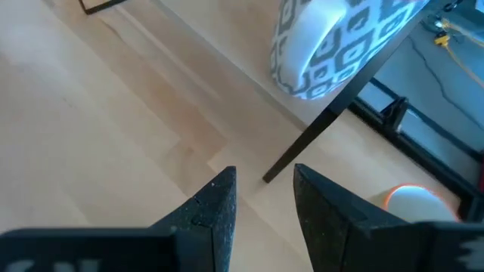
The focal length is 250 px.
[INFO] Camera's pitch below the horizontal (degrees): 61
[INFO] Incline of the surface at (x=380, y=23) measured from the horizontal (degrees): 80
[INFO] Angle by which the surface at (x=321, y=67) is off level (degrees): 85
